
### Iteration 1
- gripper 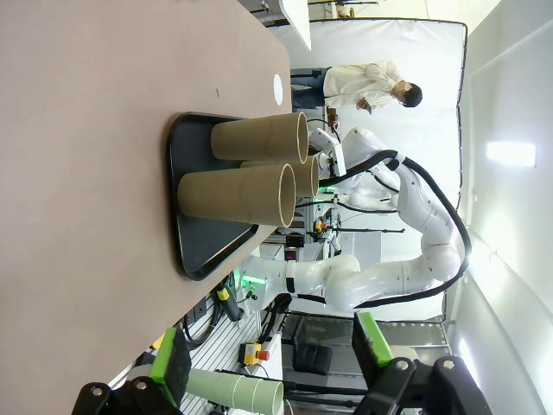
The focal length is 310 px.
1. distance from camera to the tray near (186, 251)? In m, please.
0.48

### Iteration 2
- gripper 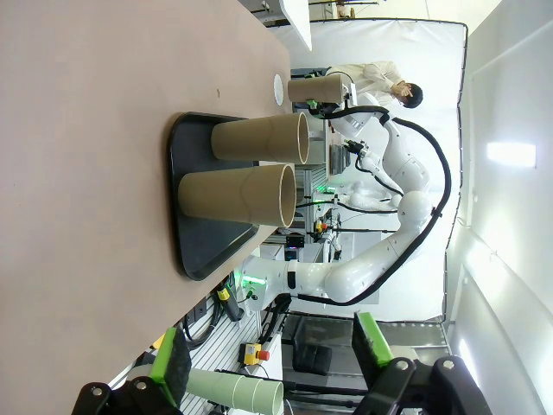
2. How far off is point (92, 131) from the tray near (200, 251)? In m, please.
0.29
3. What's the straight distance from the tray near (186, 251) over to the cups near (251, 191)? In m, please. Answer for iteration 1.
0.16
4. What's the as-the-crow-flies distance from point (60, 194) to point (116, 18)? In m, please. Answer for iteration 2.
0.21
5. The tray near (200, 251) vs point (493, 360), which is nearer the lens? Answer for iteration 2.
tray near (200, 251)
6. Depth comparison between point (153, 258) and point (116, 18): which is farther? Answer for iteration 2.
point (153, 258)
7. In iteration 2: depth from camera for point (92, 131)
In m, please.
0.28
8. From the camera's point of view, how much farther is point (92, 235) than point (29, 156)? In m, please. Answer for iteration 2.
0.08
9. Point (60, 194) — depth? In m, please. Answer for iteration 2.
0.25
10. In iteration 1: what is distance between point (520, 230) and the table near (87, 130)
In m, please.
3.11
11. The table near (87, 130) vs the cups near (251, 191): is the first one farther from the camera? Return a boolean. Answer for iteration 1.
false
